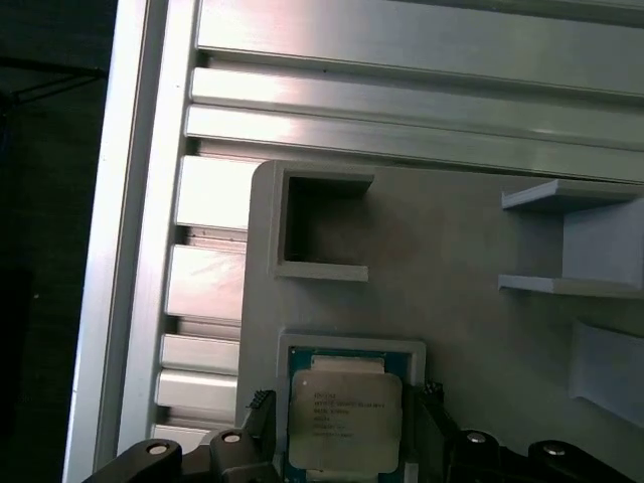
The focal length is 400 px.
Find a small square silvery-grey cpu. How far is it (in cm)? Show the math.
Position in the image: (345, 413)
Endpoints: (289, 412), (401, 421)
Size in the image = √((401 - 289)² + (421 - 412)²) = 112 px
Real size ≈ 4.4 cm
Depth = focal length × real size / size in the image = 400 × 4.4 / 112 = 15.7 cm
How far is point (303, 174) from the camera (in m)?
0.135
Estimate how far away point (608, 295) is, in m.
0.131
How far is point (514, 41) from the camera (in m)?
0.178
